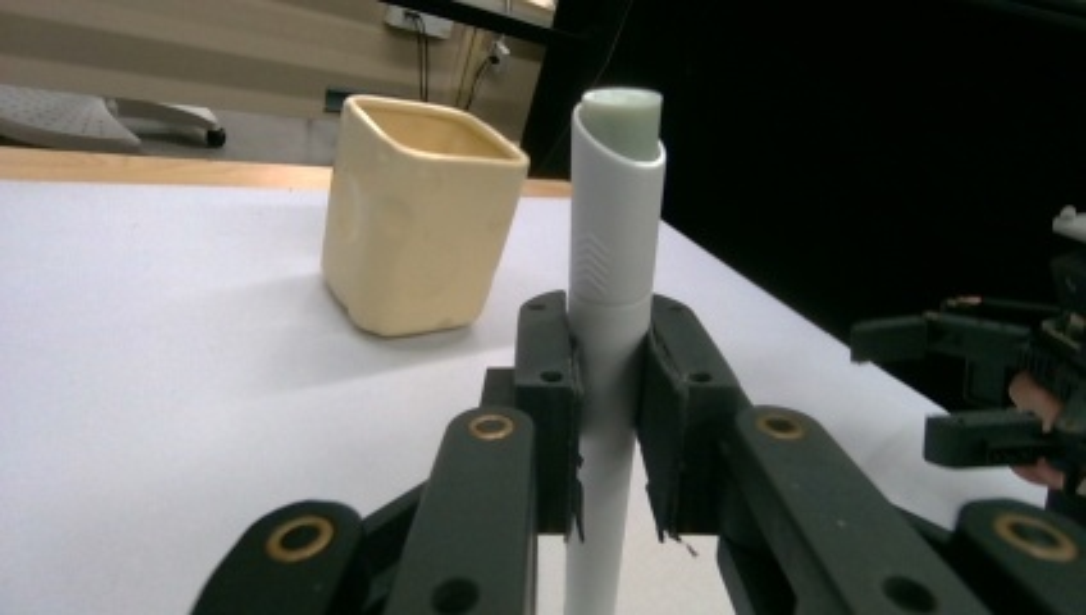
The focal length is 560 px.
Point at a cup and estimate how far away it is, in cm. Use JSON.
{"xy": [429, 172], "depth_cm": 25.2}
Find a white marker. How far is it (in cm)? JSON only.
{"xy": [615, 170], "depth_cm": 7.9}
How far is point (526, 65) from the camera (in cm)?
168.3
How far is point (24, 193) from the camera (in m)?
0.313
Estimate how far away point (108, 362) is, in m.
0.235
